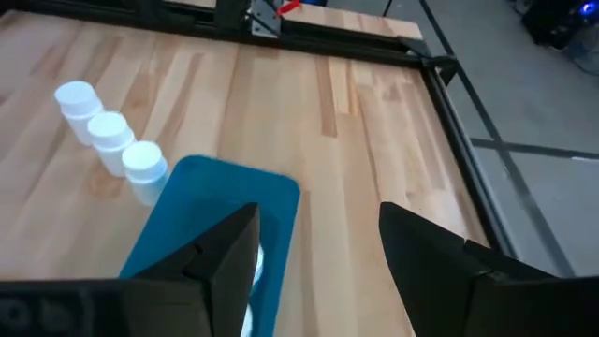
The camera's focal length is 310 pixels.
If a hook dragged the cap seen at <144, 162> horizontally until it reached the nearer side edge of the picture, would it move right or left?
left
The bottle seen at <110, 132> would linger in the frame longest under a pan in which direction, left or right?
left
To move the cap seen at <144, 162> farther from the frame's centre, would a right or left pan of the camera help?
right
